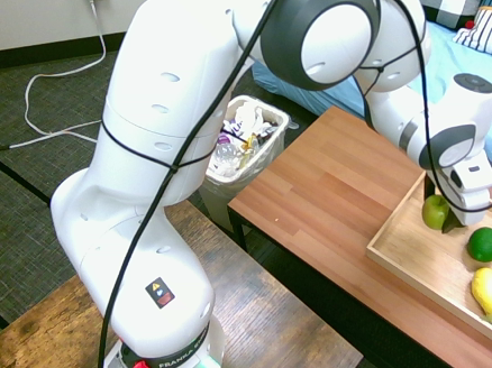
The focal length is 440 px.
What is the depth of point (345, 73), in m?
0.387
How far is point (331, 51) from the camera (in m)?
0.363
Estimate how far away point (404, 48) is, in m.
0.489
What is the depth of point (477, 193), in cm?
76.5
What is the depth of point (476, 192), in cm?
76.5
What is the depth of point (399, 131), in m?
0.720
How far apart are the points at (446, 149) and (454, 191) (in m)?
0.171
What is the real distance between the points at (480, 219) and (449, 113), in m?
0.225
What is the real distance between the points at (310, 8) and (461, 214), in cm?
59.1
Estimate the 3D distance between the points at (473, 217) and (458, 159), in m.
0.134
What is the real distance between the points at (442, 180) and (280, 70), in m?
0.574
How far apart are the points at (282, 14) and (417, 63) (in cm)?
22.4
